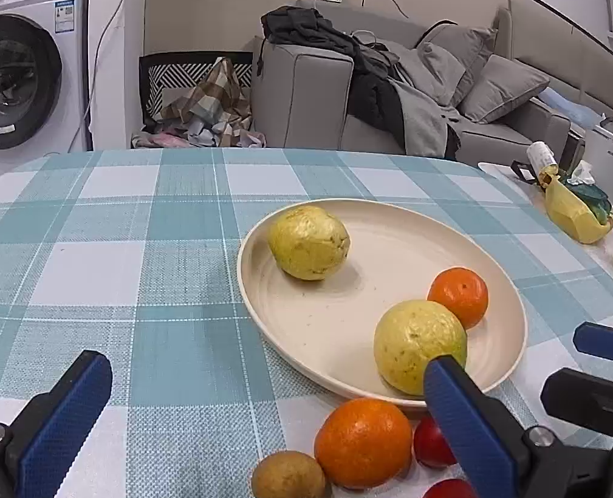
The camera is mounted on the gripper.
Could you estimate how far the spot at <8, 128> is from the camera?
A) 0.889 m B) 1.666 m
A
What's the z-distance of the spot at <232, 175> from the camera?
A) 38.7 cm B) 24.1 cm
A
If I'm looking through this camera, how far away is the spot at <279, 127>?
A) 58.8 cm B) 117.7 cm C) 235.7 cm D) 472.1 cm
B
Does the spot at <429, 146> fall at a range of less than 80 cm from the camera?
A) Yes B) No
B
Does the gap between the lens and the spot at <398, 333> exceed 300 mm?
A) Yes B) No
B
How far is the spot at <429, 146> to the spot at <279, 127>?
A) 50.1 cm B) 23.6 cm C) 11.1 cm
A
